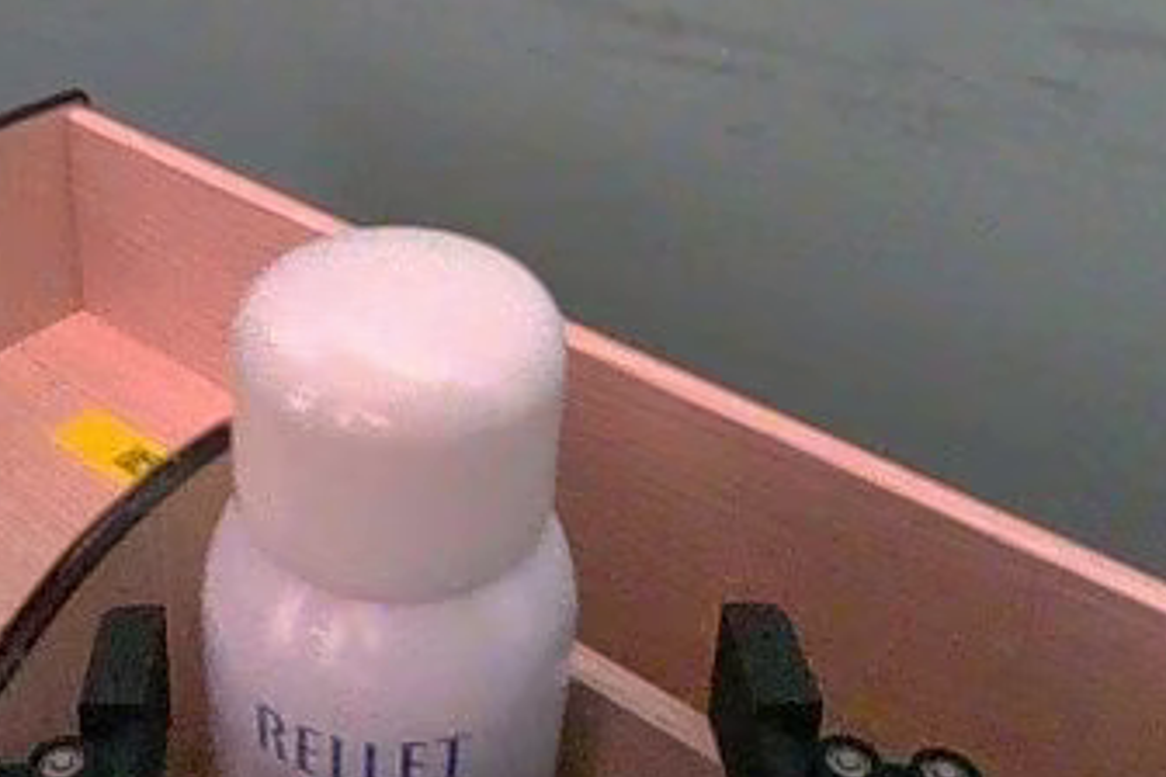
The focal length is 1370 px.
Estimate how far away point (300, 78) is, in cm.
37.3
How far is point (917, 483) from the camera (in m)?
0.203
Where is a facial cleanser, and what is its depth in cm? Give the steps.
Pixel: (390, 667)
Endpoints: (204, 594), (575, 575)
Span in the image = √((575 - 204)² + (594 - 575)²) = 371 px
Actual span ≈ 4.2 cm
Depth = focal length · actual span / span in the image = 1370 · 4.2 / 371 = 15.5 cm
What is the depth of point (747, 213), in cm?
30.3
